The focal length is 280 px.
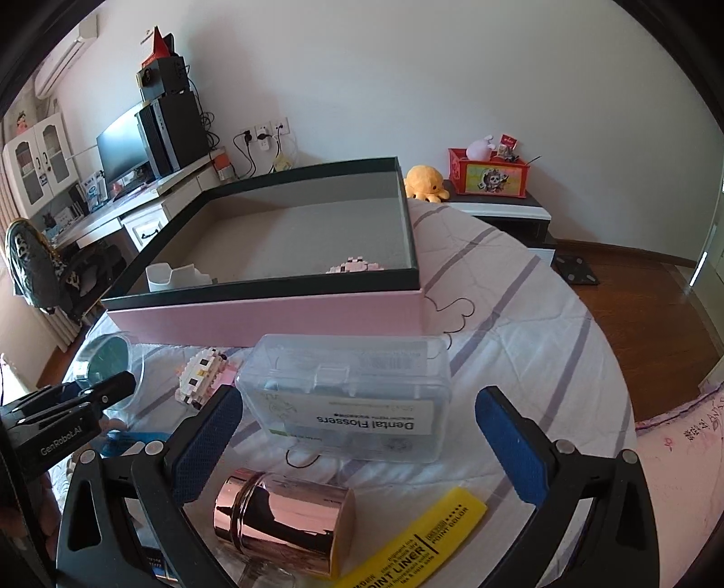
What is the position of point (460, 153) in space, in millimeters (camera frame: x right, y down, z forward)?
(471, -708, 1057)

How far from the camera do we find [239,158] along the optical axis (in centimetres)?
117.8

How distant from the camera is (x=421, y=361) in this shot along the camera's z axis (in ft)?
0.338

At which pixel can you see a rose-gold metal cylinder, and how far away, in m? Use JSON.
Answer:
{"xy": [285, 520], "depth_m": 0.080}

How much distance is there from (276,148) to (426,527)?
143.4 cm

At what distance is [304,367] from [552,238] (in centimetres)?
128.2

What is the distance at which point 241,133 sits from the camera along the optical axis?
109.3 centimetres

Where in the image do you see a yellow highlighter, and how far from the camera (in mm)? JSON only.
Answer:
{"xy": [416, 543], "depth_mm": 86}

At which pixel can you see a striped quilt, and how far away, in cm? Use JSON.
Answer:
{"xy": [521, 326], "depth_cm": 17.2}

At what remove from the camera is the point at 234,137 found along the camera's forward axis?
3.626 feet

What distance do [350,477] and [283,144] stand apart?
139.4cm

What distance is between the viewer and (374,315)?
16.2 cm

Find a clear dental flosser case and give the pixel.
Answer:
[349, 398]

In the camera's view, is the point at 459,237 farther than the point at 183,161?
No

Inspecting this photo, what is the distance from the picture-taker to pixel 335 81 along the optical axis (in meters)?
0.914

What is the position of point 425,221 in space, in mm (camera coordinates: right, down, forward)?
(74, -95, 284)

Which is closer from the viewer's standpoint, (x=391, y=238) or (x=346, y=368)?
(x=346, y=368)

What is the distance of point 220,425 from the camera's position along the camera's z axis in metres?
0.085

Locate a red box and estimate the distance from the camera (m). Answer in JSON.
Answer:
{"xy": [489, 174], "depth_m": 0.967}

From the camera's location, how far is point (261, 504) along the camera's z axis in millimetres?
85

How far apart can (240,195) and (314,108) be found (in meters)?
1.006

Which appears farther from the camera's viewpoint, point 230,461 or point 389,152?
point 389,152
